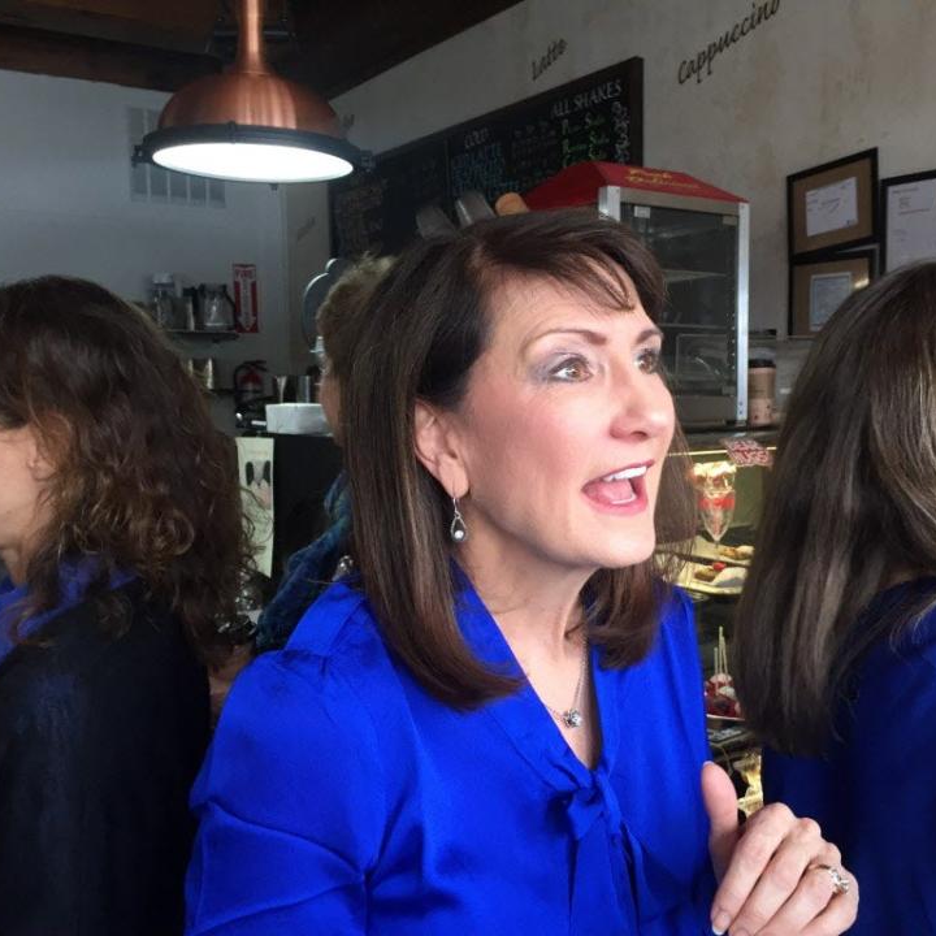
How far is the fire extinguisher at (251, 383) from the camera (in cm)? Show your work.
Endpoints: (251, 360), (251, 405)
True span: about 31.1 cm
Apparent span = 405 - 360 = 45 px
Focal length: about 980 px
Distance from the camera = focal length * true span / apparent span = 980 * 31.1 / 45 = 677.3 cm
